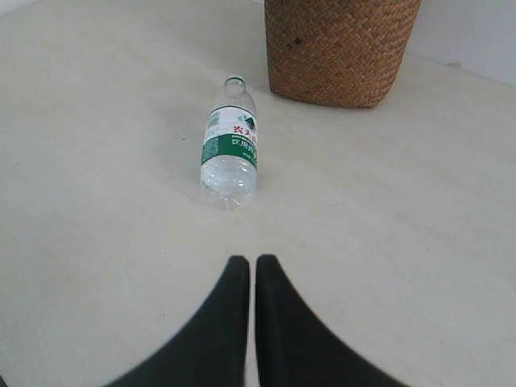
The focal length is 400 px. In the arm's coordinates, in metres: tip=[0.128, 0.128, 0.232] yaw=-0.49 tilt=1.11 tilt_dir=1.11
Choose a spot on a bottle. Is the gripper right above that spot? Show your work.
Bottle: pixel (230, 143)
Going straight down, the gripper lands: below the picture
Error right in the picture ≈ -0.033 m
Error up in the picture ≈ 0.252 m
Picture right, in the arm's axes = (cos(yaw), sin(yaw)) = (cos(-0.49), sin(-0.49)) = (0.882, -0.471)
Picture up, in the arm's axes = (-sin(yaw), cos(yaw)) = (0.471, 0.882)
Move = error right · picture right + error up · picture up = -0.033 · (0.882, -0.471) + 0.252 · (0.471, 0.882) = (0.090, 0.238) m
New position = tip + move = (0.128, 0.128) + (0.090, 0.238) = (0.218, 0.366) m
Distance to move = √(0.090² + 0.238²) = 0.254 m
Lined up (within 0.02 m)? 0.254 ≥ 0.02, so no
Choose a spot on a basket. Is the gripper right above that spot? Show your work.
Basket: pixel (339, 49)
Going straight down, the gripper lands: below the picture
Error right in the picture ≈ 0.097 m
Error up in the picture ≈ 0.394 m
Picture right, in the arm's axes = (cos(yaw), sin(yaw)) = (cos(-0.49), sin(-0.49)) = (0.882, -0.471)
Picture up, in the arm's axes = (-sin(yaw), cos(yaw)) = (0.471, 0.882)
Move = error right · picture right + error up · picture up = 0.097 · (0.882, -0.471) + 0.394 · (0.471, 0.882) = (0.271, 0.302) m
New position = tip + move = (0.128, 0.128) + (0.271, 0.302) = (0.399, 0.430) m
Distance to move = √(0.271² + 0.302²) = 0.406 m
Lined up (within 0.02 m)? 0.406 ≥ 0.02, so no
